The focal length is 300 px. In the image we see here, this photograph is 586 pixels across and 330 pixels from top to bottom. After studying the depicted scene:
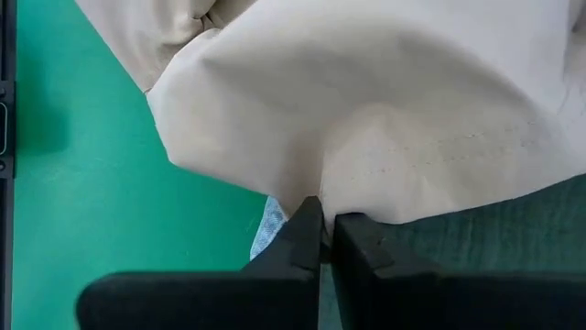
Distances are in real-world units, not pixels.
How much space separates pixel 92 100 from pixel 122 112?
0.027 metres

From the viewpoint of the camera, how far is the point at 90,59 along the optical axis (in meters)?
0.241

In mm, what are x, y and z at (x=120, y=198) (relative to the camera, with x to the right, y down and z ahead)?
(-142, 27, 242)

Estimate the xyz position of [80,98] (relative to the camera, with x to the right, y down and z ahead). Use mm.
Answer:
(-176, -55, 242)

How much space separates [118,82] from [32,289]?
19.1 centimetres

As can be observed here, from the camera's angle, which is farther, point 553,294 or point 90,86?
point 90,86

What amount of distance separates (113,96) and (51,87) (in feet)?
0.178

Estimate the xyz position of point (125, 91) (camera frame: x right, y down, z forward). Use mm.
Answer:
(-136, -61, 240)

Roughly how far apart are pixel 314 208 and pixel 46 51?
0.924 ft

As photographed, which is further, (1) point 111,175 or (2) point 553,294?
(1) point 111,175

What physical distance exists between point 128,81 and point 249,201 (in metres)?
0.139

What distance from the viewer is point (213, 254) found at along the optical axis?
0.238m

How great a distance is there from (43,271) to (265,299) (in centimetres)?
30.8

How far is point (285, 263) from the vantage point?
0.060 meters

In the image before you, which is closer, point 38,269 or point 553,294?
point 553,294

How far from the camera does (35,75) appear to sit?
0.244 m

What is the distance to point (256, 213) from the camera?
235mm

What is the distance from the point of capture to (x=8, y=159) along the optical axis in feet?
0.802

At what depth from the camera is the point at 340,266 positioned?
0.287 ft

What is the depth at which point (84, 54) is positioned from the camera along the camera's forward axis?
9.51 inches

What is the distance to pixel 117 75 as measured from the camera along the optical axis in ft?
0.788
